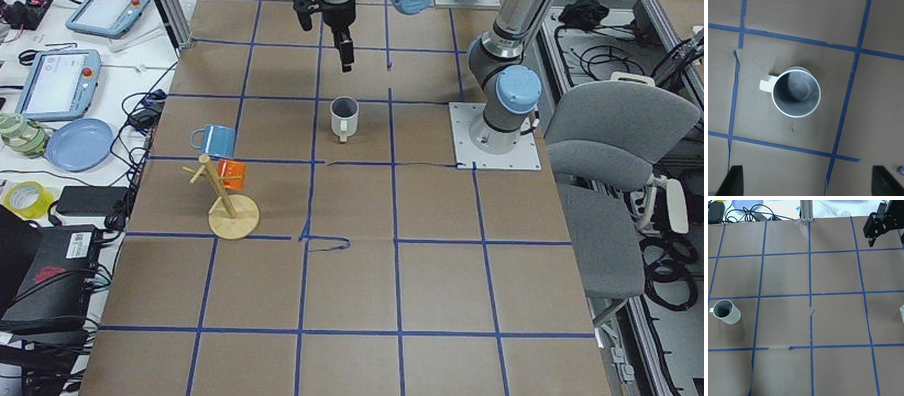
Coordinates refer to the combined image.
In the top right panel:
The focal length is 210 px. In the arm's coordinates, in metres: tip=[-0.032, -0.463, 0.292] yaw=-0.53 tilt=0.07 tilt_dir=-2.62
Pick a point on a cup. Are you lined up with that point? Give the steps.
Cup: at (796, 93)
Spot straight below the gripper: (800, 97)
Error right in the picture ≈ -0.009 m
Error up in the picture ≈ 0.009 m
Picture right, in the arm's axes = (cos(yaw), sin(yaw)) = (cos(-0.53), sin(-0.53)) = (0.863, -0.506)
Picture up, in the arm's axes = (-sin(yaw), cos(yaw)) = (0.506, 0.863)
Move = error right · picture right + error up · picture up = -0.009 · (0.863, -0.506) + 0.009 · (0.506, 0.863) = (-0.003, 0.012) m
New position = tip + move = (-0.032, -0.463) + (-0.003, 0.012) = (-0.035, -0.451) m
Distance to move = √((-0.003)² + 0.012²) = 0.012 m
Lined up (within 0.02 m)? 0.012 < 0.02, so yes
